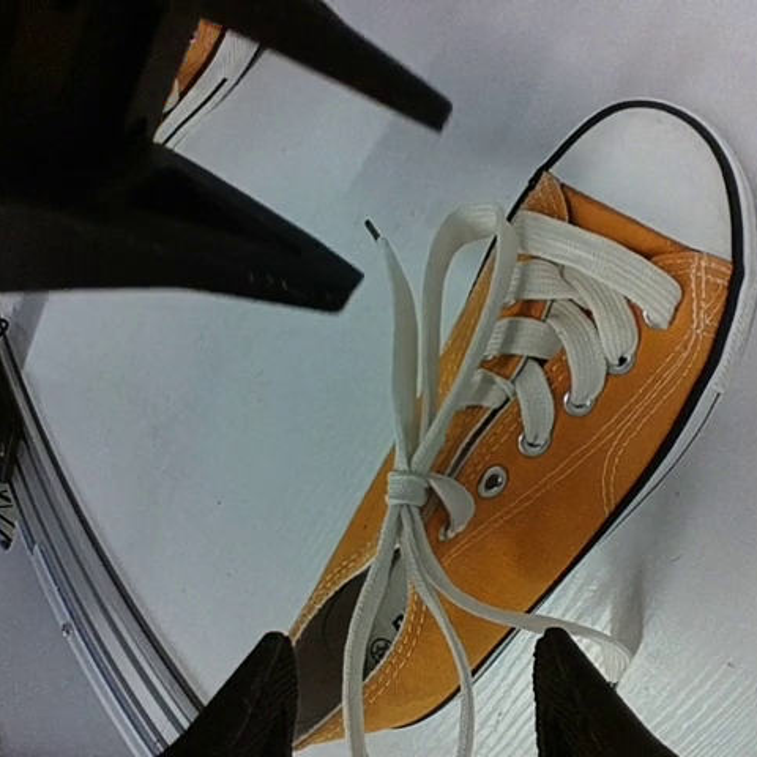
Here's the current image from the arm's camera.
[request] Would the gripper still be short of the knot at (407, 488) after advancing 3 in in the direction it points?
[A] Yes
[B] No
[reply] B
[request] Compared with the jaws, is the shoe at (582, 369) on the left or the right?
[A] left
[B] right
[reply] B
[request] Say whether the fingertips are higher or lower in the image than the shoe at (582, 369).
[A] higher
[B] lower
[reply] B
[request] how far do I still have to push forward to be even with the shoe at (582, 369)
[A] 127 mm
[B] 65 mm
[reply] B
